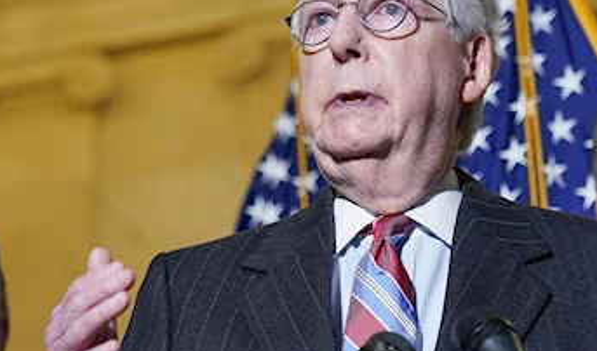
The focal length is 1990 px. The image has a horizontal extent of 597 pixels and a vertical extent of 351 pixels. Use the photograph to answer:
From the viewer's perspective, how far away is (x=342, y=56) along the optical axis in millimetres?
2988

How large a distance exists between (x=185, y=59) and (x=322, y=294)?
4.42 meters

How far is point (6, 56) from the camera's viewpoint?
7434 mm

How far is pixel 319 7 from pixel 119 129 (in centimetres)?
418

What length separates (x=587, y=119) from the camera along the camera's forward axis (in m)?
5.64

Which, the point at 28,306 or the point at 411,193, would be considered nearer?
the point at 411,193

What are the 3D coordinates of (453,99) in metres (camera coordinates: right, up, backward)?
(0.24, 0.12, -3.10)

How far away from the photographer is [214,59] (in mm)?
7162

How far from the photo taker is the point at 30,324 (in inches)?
279

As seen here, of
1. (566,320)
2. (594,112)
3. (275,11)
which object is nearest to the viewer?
(566,320)

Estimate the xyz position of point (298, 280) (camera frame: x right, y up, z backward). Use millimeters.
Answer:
(0, -153, -2898)

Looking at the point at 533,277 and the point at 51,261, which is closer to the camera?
the point at 533,277

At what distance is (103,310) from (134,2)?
4987 mm

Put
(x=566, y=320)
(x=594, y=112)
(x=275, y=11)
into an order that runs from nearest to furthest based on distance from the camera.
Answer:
1. (x=566, y=320)
2. (x=594, y=112)
3. (x=275, y=11)

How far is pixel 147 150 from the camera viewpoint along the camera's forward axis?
717 centimetres

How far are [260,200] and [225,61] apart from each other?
126cm

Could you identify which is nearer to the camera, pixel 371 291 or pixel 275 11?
pixel 371 291

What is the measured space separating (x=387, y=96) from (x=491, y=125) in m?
2.70

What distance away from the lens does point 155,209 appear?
7.09 m

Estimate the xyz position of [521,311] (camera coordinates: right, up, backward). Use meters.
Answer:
(0.32, -0.19, -2.83)

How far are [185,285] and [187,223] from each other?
4.06m

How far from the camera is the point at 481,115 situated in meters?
3.26

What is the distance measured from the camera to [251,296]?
2.92m
